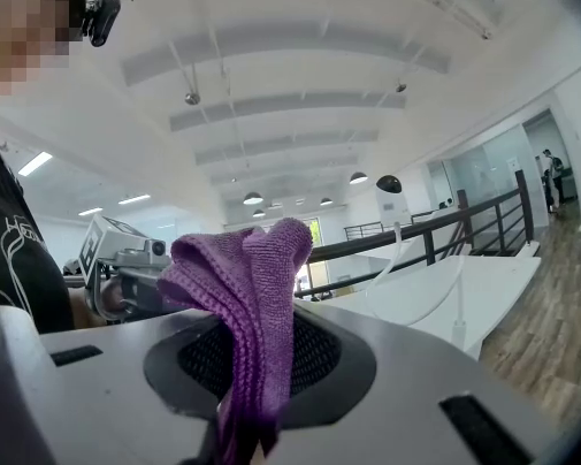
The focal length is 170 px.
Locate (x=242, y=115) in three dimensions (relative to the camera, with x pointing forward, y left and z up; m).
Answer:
(3.036, 0.950, 2.424)

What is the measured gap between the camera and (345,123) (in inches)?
169.07

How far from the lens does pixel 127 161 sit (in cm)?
177.5

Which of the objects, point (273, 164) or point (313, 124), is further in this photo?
point (273, 164)

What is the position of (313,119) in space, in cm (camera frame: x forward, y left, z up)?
(388.0, -65.5, 283.3)

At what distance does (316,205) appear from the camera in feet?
26.629

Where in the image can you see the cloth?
(241, 271)

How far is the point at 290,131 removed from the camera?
4.264 metres

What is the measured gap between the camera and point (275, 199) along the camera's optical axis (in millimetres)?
7525

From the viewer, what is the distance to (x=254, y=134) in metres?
4.034

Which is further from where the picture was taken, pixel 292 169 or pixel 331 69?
pixel 292 169

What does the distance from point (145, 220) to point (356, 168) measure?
857.9 centimetres

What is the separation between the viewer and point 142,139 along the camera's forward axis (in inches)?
80.60

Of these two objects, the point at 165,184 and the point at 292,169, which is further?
the point at 292,169

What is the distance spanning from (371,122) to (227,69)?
4191mm

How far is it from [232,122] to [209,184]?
2.994 m

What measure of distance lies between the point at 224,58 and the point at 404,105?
4543mm

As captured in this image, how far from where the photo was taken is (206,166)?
185.68 inches
